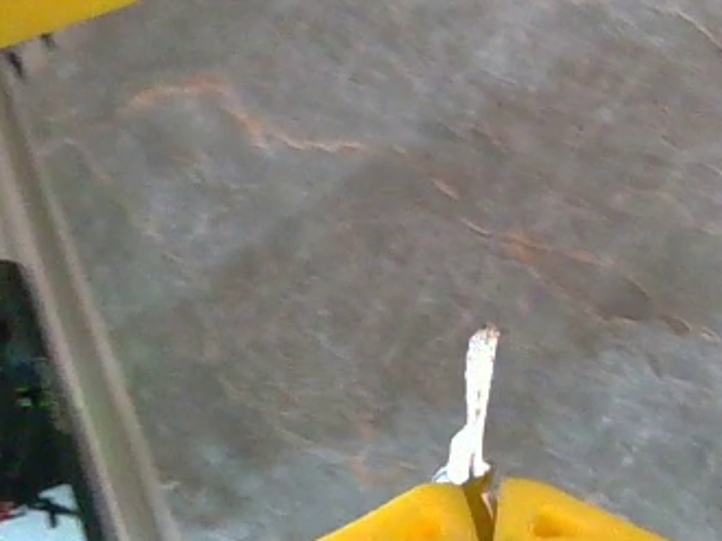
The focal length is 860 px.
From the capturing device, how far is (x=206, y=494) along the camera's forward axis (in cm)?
36.9

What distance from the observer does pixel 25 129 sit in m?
0.538

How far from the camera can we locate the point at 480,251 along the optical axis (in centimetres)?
31.3

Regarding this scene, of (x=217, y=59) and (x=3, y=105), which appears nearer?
(x=217, y=59)

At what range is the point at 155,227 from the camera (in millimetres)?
434

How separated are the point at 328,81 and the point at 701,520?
24.2cm

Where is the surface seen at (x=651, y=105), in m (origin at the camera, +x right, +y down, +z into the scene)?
(0.101, -0.057, 0.283)

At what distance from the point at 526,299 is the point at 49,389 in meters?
0.258

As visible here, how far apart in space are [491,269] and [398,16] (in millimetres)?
130

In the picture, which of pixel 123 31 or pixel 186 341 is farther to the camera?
pixel 123 31

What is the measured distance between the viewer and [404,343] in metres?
0.324

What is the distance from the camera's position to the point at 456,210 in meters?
0.324

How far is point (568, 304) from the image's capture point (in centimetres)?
28.5

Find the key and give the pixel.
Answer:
[478,398]

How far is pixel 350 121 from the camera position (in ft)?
1.218

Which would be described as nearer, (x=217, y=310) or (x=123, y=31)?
(x=217, y=310)

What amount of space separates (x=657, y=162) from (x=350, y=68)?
15.6 cm

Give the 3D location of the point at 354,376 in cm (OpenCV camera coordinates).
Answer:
(-0.2, 4.0, 33.6)
